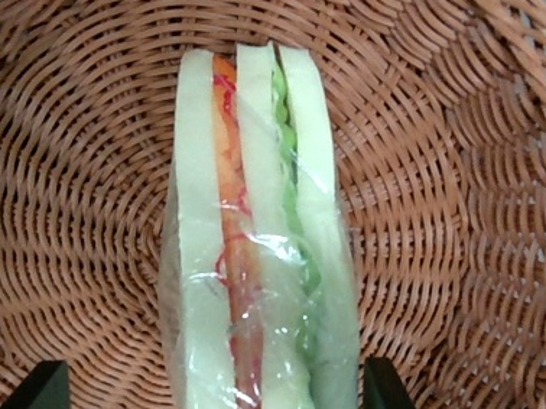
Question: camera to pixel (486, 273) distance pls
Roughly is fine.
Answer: 22 centimetres

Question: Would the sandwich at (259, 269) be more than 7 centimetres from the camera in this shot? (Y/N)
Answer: Y

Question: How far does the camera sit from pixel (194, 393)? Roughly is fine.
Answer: 14 centimetres

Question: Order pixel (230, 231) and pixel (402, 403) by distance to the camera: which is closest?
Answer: pixel (402, 403)

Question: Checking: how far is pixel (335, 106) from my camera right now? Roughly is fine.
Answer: 21 centimetres

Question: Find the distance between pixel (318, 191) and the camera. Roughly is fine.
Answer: 17 centimetres

